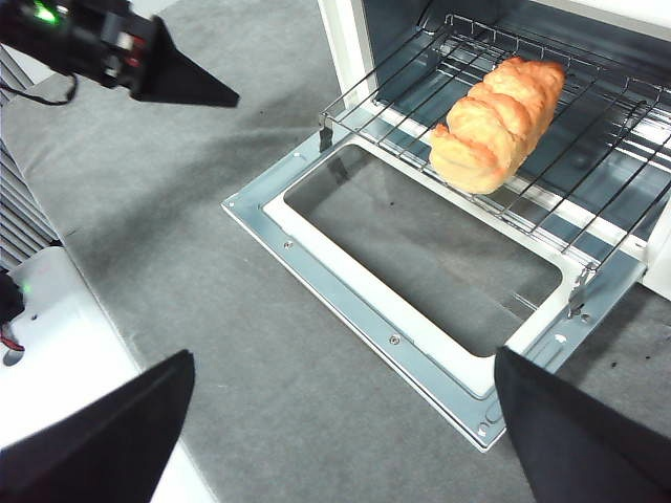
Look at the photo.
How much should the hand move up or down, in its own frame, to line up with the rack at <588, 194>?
24 mm down

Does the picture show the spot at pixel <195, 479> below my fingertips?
yes

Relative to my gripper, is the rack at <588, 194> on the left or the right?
right

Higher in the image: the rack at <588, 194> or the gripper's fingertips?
the rack at <588, 194>

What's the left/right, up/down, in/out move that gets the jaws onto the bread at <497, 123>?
94 mm to the right, 39 mm up, 197 mm forward

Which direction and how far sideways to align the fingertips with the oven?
81 mm to the right

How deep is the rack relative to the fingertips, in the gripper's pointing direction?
265 mm

